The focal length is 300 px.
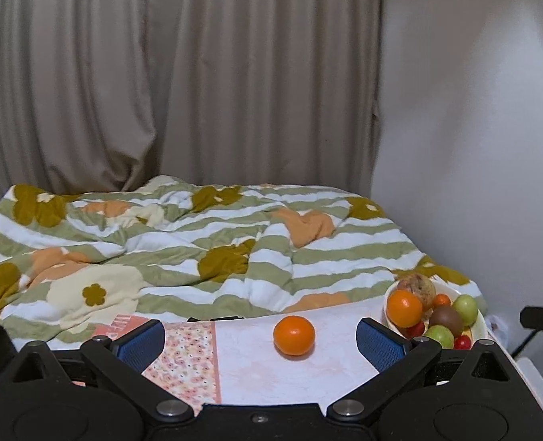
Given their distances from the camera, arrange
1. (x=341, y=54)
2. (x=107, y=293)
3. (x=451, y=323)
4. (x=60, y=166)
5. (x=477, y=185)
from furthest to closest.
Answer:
1. (x=341, y=54)
2. (x=60, y=166)
3. (x=477, y=185)
4. (x=107, y=293)
5. (x=451, y=323)

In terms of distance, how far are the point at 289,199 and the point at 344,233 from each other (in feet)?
1.05

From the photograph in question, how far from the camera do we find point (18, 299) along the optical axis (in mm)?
609

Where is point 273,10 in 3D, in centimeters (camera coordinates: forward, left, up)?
(111.4, -1.6, 95.9)

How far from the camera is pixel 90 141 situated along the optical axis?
1.14 metres

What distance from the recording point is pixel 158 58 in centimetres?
113.2

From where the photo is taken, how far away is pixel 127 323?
0.43 meters

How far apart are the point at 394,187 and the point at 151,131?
1130 mm

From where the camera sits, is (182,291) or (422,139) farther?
(422,139)

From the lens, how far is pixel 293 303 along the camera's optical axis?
73.1 centimetres

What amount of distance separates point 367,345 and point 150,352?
0.10 metres

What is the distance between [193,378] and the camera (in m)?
0.34

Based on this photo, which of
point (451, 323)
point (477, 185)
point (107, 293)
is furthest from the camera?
point (477, 185)

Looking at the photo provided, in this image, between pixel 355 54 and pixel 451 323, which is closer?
pixel 451 323

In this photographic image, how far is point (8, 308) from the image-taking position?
1.892 ft

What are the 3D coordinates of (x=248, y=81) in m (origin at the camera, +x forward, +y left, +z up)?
(1.306, 0.101, 0.657)

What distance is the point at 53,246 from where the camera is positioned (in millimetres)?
780

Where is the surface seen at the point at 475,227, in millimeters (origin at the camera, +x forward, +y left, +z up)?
(884, -724, -2)

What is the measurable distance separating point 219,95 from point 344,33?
2.255 feet

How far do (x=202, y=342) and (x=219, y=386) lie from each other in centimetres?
7.7

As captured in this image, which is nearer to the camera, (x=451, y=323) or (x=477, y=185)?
(x=451, y=323)

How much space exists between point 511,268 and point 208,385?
945mm

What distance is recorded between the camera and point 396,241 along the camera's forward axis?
1006mm
